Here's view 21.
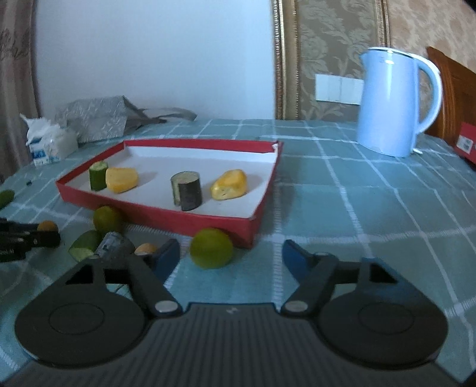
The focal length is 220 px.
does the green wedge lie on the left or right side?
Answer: left
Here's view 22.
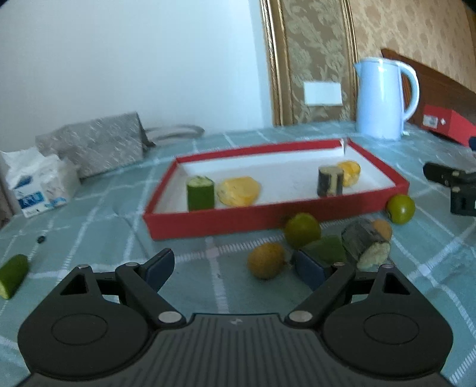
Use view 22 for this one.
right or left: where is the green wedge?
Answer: right
